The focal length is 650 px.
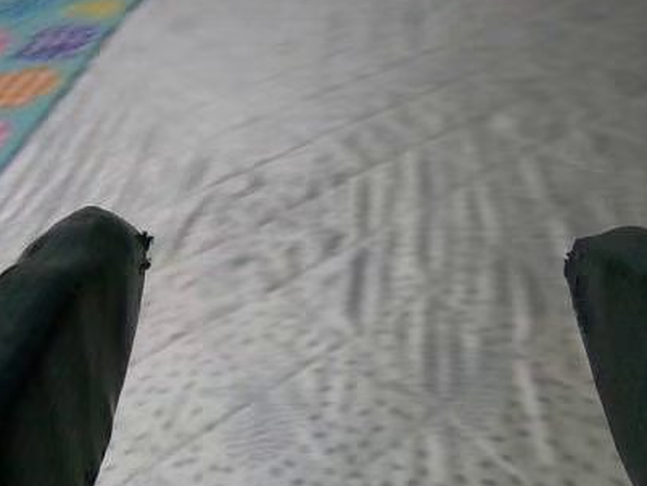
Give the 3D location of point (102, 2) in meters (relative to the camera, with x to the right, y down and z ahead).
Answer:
(-0.427, -0.464, 1.235)

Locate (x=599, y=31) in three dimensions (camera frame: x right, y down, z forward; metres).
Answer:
(0.440, -0.338, 1.044)

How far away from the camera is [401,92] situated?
35.55 inches

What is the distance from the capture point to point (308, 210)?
2.308ft

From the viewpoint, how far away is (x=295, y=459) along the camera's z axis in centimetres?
47.4

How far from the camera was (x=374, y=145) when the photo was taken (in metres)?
0.80

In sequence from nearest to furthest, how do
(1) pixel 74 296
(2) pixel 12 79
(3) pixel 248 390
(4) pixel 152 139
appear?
(1) pixel 74 296 → (3) pixel 248 390 → (4) pixel 152 139 → (2) pixel 12 79

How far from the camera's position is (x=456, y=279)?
0.61 metres

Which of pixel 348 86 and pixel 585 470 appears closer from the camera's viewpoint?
pixel 585 470

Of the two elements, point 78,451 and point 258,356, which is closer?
point 78,451

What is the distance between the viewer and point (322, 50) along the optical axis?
40.40 inches

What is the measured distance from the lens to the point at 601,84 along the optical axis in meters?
0.91

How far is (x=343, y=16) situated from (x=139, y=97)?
0.41 meters

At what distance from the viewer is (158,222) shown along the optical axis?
69.8 cm

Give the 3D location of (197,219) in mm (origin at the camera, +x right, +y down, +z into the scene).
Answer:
(-136, -25, 700)

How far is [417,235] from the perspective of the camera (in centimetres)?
66.3

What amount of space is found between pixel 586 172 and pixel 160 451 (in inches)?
21.29

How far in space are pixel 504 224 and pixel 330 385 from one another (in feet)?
0.88

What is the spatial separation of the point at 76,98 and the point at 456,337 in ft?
2.21

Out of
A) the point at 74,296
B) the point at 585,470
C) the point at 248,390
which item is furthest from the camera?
the point at 248,390

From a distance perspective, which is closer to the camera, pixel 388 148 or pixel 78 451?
pixel 78 451

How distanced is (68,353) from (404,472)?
1.402 ft

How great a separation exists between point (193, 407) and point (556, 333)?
0.30 metres
